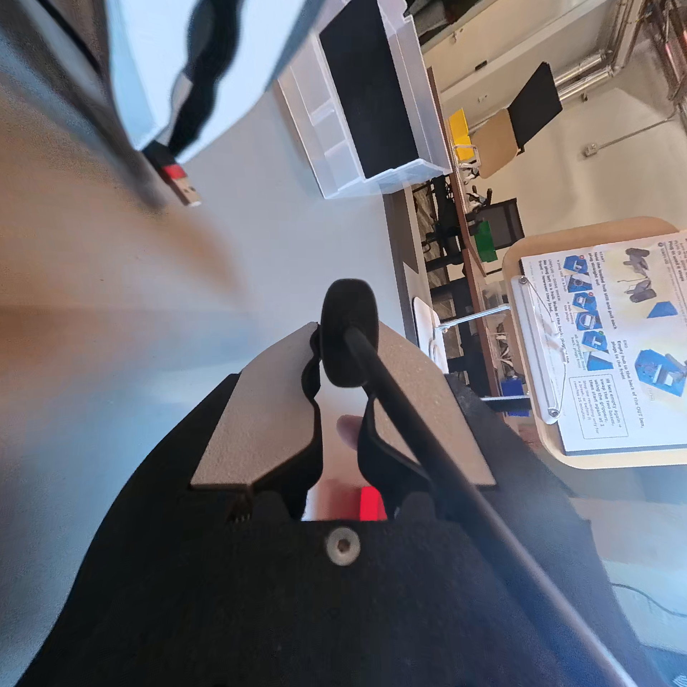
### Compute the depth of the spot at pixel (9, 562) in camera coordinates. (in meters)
~0.088 m

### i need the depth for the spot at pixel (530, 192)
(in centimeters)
~406.3 cm

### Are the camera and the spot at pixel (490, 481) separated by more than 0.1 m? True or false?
false

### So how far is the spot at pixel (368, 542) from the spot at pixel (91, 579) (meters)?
~0.047 m

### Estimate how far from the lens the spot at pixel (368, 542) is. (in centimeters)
~5.0 cm

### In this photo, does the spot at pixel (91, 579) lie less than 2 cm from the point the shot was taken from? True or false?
false

